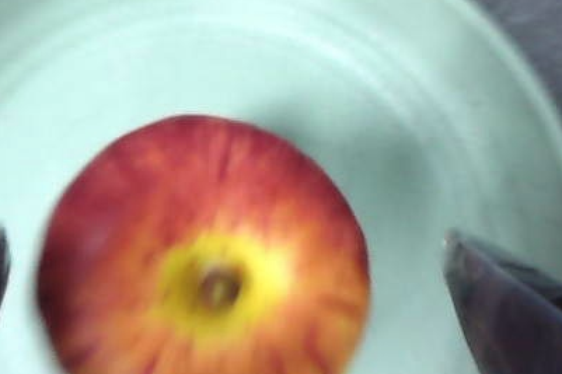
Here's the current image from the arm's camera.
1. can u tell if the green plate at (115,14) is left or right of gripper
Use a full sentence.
To center on the green plate at (115,14), the arm must translate left.
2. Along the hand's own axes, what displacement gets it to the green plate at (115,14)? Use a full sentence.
Measured from the fingertips in the end effector's frame, the green plate at (115,14) lies 3.3 cm to the left, 3.6 cm up and 6.7 cm forward.
